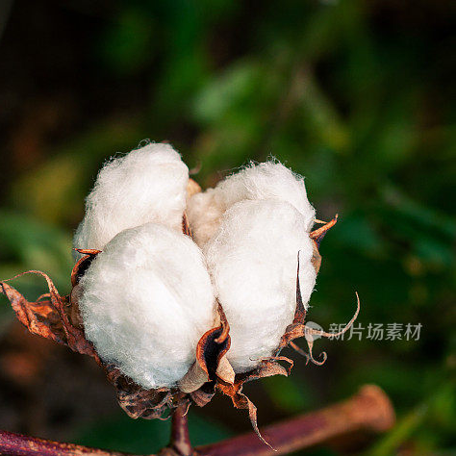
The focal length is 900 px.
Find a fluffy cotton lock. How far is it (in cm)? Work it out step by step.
Position in the image: (260, 274)
Edge pixels: (250, 368), (266, 201)
Size in the image = √((266 - 250)² + (368 - 201)²) = 168 px
True size ≈ 3.3 cm
Distance = focal length · true size / size in the image = 900 · 3.3 / 168 = 17.7 cm
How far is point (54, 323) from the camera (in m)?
0.19
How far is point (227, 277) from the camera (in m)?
0.18
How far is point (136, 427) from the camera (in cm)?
31.9
